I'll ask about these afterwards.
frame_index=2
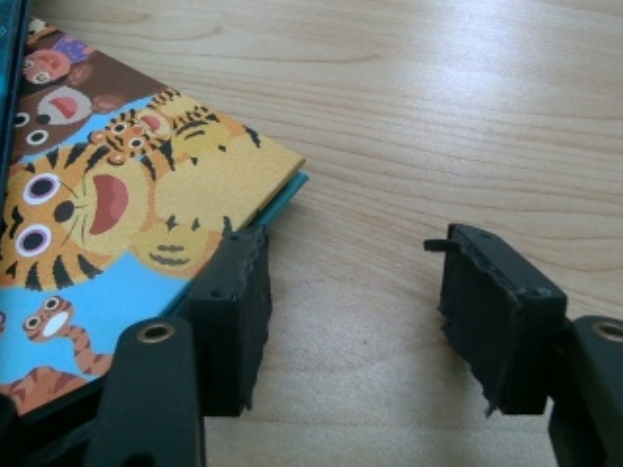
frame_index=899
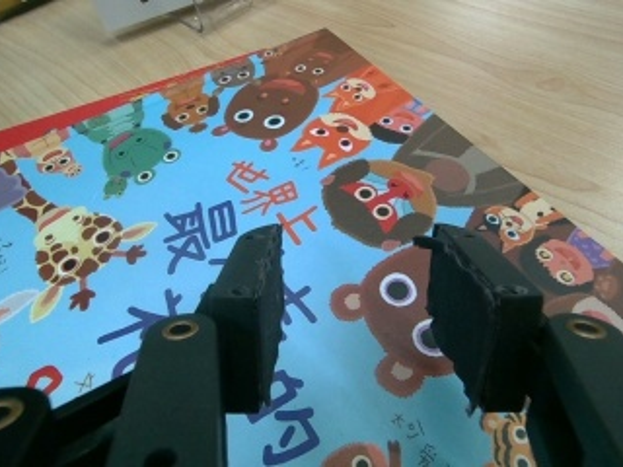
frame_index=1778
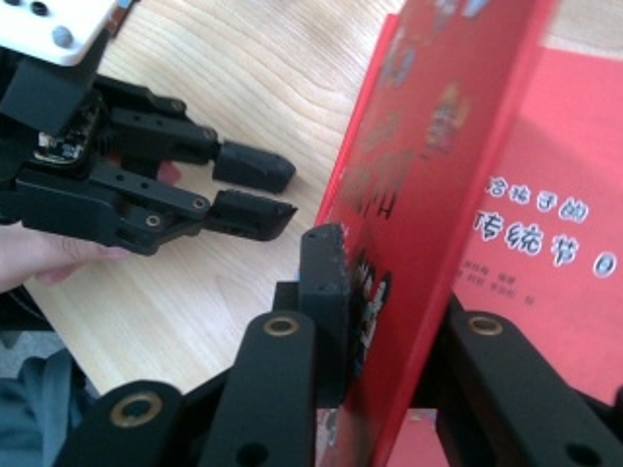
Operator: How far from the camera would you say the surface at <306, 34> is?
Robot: 24.4 cm
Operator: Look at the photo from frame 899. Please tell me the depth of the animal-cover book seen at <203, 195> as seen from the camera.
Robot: 16.8 cm
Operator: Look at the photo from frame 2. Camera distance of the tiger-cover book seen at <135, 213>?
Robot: 10.1 cm
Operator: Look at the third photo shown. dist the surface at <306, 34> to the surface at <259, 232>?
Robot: 12.3 cm
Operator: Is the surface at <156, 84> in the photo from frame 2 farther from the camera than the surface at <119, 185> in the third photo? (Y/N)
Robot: N
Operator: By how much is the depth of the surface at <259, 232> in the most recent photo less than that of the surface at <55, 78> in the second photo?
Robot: 7.5 cm
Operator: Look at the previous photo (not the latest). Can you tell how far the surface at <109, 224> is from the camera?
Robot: 16.5 cm
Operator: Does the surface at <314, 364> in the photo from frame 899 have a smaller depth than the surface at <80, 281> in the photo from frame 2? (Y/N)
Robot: N
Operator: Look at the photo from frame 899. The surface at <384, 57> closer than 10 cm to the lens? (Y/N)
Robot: N
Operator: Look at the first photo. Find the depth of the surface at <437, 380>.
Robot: 9.9 cm
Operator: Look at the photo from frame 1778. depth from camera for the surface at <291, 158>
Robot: 24.4 cm
